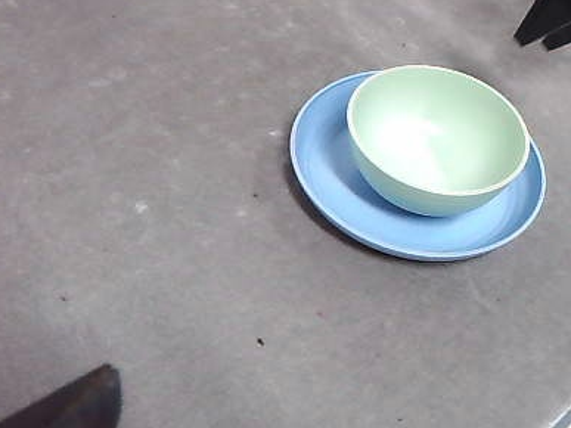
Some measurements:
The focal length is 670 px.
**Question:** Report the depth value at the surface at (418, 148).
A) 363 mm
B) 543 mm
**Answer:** B) 543 mm

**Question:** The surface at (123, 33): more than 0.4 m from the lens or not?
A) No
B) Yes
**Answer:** B) Yes

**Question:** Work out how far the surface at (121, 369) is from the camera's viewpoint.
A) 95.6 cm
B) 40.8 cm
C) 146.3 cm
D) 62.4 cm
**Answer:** B) 40.8 cm

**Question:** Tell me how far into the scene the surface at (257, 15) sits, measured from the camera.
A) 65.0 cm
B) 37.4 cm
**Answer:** A) 65.0 cm

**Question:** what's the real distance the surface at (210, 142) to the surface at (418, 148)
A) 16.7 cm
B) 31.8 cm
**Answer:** A) 16.7 cm

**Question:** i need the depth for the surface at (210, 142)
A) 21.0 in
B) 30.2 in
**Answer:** A) 21.0 in

